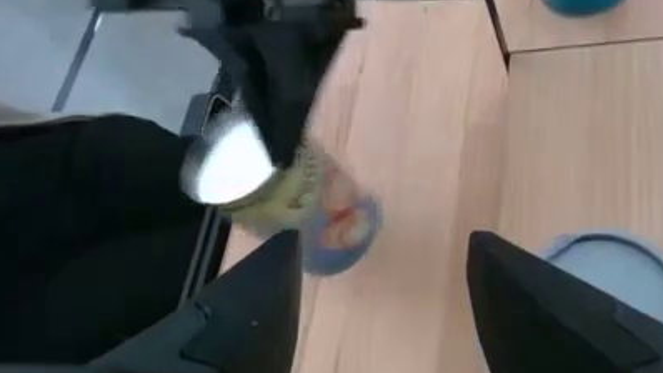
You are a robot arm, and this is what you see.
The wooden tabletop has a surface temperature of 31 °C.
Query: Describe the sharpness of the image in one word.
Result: Blurry
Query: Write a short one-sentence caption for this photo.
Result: A dark robotic gripper holds a colorful can above a light wood surface.
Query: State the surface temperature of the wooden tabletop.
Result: 31 °C
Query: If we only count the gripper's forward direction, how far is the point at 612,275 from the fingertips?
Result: 10.6 centimeters
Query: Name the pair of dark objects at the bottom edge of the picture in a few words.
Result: Black gripper fingers
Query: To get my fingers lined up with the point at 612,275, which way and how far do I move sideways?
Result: 10.9 centimeters right
